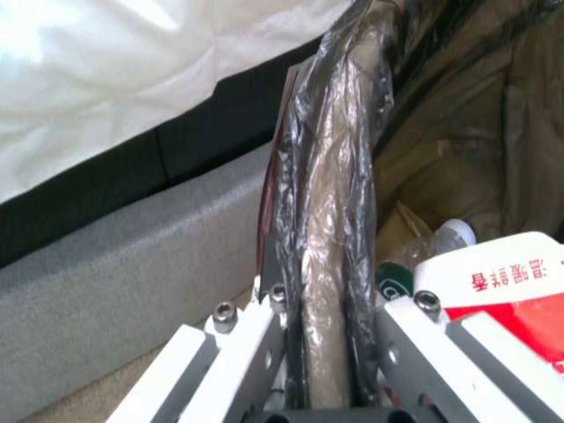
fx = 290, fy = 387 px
measured depth of the spot at 324,258: 4.0 inches
closer one (the spot at 170,274, the spot at 406,245): The spot at 406,245
the spot at 533,116 z-depth: 7.9 inches
Distance (the spot at 324,258, the spot at 197,127): 10.8 inches
the spot at 231,107 behind the spot at 318,243 (depth): 9.5 inches
sensor-to-spot at 197,127 distance: 13.2 inches
